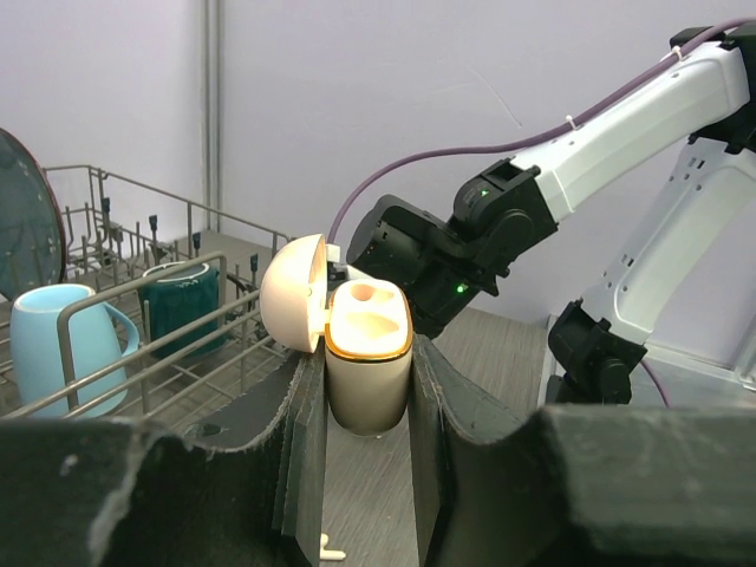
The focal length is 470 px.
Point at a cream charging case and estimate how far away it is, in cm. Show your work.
Pixel: (363, 324)
Edge pixels: (285, 247), (406, 403)
Span in the image = √((406 − 285)² + (403 − 247)²) = 197 px
Actual span ≈ 5.1 cm
Distance from the camera = focal length × actual span / span in the image = 470 × 5.1 / 197 = 12.2 cm
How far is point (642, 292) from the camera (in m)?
0.439
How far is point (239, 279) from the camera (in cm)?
59.2
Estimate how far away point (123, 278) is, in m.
0.708
